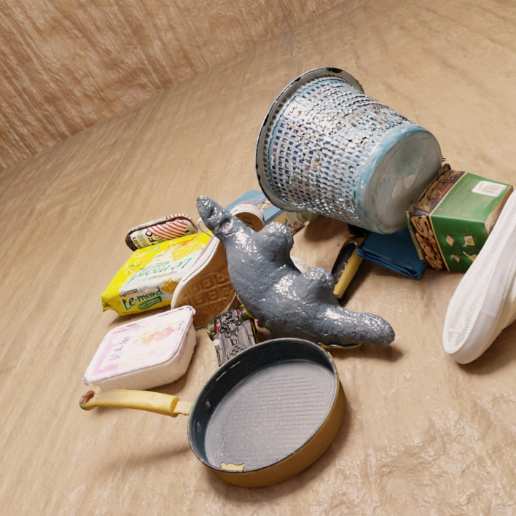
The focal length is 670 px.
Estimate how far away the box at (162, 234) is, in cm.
133.0
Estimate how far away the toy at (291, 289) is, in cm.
92.5
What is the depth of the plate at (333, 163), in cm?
115.2
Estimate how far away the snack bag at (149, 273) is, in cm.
125.1
